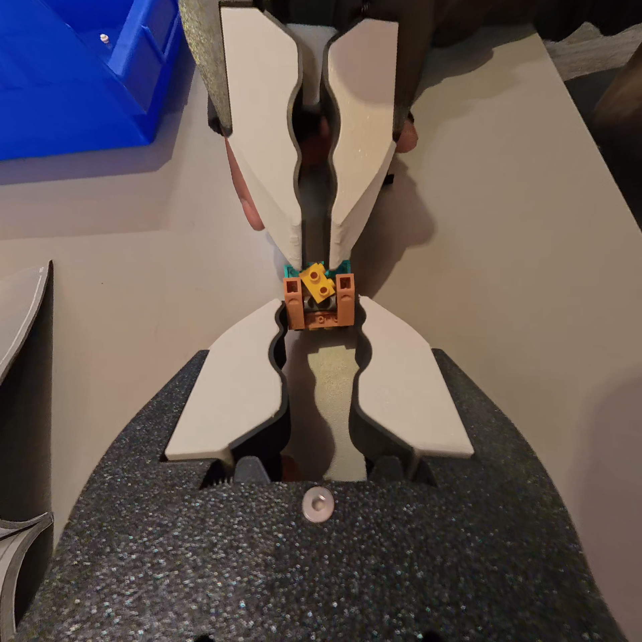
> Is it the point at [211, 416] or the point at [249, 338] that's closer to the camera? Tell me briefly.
the point at [211, 416]
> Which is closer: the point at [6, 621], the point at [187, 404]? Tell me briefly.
The point at [187, 404], by the look of it.
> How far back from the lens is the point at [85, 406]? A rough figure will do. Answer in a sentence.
The depth is 16 cm.
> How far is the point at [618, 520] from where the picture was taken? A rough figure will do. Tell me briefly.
Approximately 11 cm.
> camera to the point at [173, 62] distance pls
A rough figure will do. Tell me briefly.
Roughly 25 cm.
